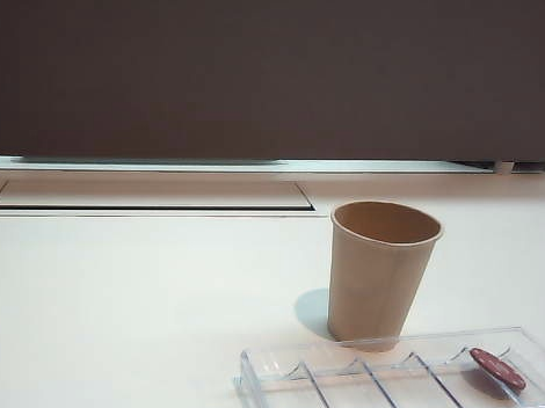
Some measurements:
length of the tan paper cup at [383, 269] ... 4.0 inches
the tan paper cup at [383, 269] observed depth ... 13.5 inches
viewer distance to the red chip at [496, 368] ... 13.7 inches
